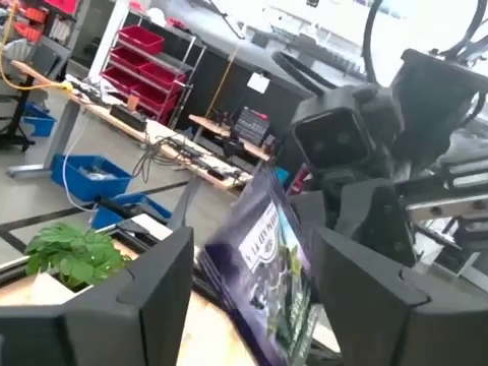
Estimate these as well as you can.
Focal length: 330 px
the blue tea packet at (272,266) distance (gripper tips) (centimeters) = 3.6
